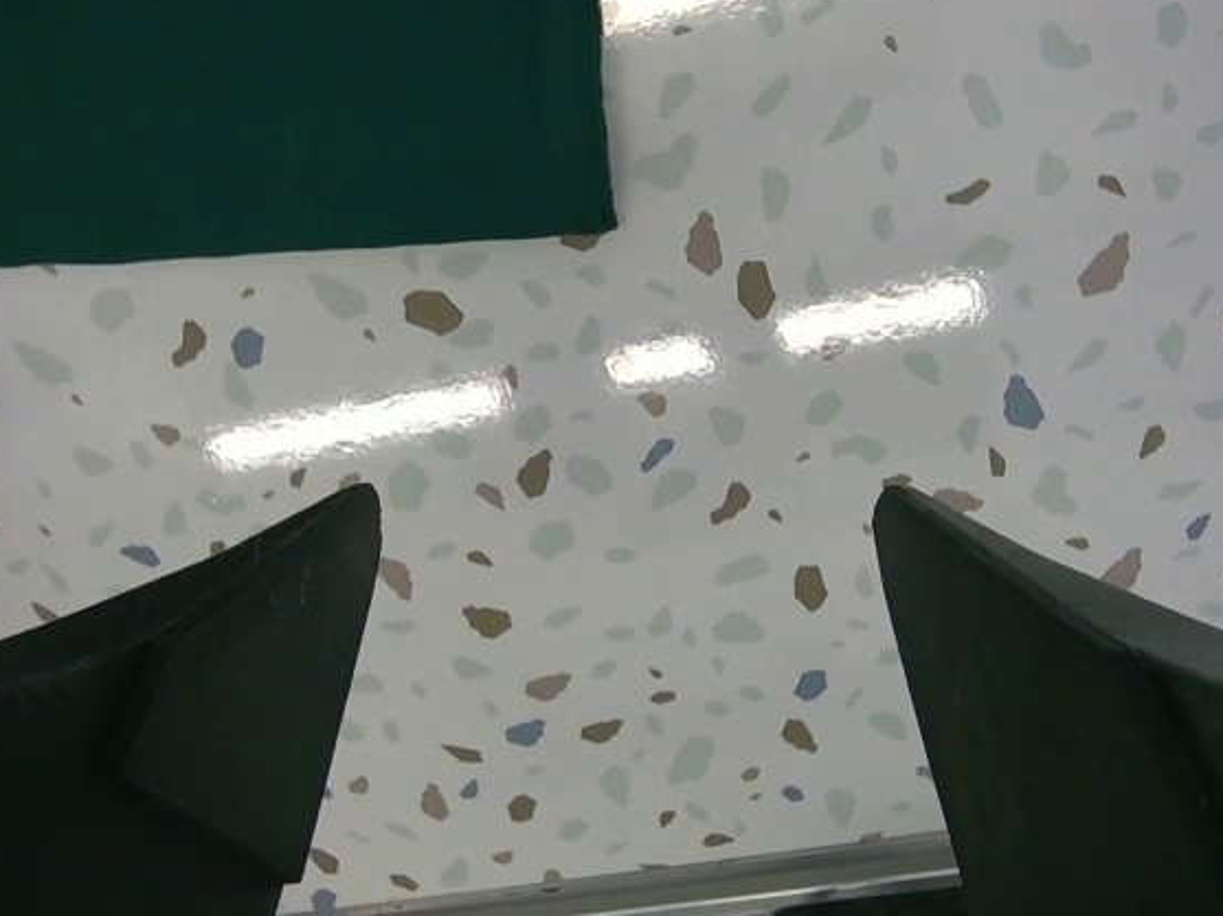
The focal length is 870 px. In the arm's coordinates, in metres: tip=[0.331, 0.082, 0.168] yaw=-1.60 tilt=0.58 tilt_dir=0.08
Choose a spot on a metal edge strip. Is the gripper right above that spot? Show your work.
Metal edge strip: pixel (640, 884)
Where the gripper would land: (665, 320)
Offset right in the image ≈ -0.009 m
Offset up in the image ≈ -0.263 m
Image right, in the arm's axes = (cos(yaw), sin(yaw)) = (cos(-1.60), sin(-1.60)) = (-0.029, -1.000)
Image up, in the arm's axes = (-sin(yaw), cos(yaw)) = (1.000, -0.029)
Move = offset right * image right + offset up * image up = -0.009 * (-0.029, -1.000) + (-0.263) * (1.000, -0.029) = (-0.263, 0.017) m
Target = tip + move = (0.331, 0.082) + (-0.263, 0.017) = (0.068, 0.099) m
Length of the move = sqrt((-0.263)^2 + 0.017^2) = 0.264 m
Lined up (within 0.02 m)? 0.264 >= 0.02, so no
